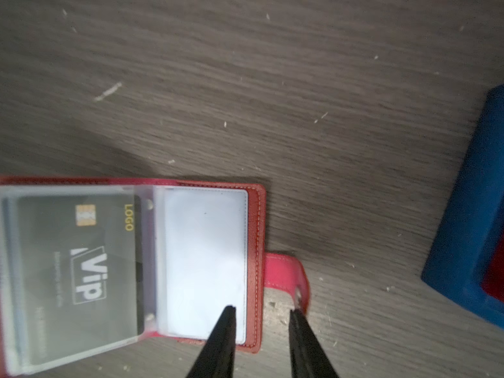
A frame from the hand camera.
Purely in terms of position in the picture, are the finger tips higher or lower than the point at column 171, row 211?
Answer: Lower
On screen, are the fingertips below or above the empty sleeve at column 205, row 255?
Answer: Below
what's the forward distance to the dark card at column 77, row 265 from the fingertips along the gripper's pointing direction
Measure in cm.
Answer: 2.0 centimetres
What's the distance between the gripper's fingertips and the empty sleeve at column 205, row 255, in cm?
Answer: 5.9 centimetres
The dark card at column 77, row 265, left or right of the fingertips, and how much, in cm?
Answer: Left: 9.8 centimetres
